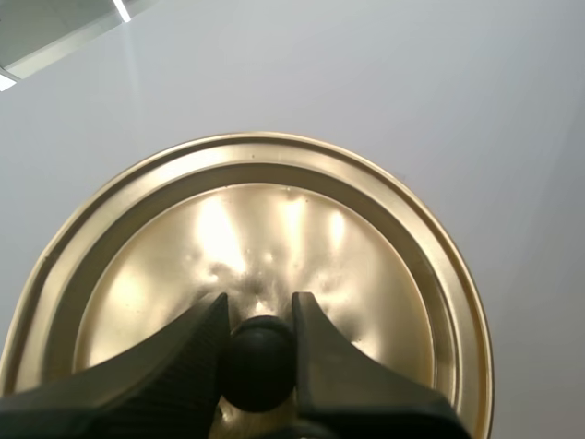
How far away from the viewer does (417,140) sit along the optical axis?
416 mm

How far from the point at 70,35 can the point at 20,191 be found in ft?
0.899

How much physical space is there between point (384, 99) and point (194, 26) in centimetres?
24.0

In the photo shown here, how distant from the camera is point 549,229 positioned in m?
0.449

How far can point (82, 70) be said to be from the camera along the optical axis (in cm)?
40.6

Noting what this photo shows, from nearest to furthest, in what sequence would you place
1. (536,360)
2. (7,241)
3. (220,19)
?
(7,241) < (220,19) < (536,360)

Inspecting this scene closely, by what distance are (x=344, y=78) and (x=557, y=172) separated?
0.953ft

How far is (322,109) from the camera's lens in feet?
1.365

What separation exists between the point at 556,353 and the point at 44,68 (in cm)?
73.5

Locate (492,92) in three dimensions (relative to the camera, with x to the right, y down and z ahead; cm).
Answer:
(24.0, -15.3, 42.4)

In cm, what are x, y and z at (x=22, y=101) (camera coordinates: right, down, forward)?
(-29.8, -13.0, 39.6)

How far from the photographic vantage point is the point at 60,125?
395 millimetres

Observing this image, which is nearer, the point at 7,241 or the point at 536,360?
the point at 7,241

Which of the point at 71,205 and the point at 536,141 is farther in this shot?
the point at 536,141

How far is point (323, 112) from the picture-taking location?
416 millimetres

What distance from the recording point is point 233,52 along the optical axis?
41.9cm

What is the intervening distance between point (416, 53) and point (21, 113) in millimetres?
456

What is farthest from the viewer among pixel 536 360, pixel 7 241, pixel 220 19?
pixel 536 360

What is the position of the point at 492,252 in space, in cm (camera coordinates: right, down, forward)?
(24.4, 4.0, 43.4)

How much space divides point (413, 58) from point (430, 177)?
0.481ft

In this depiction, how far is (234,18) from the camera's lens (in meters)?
0.423

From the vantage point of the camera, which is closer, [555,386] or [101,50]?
[101,50]

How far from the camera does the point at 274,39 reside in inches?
16.66
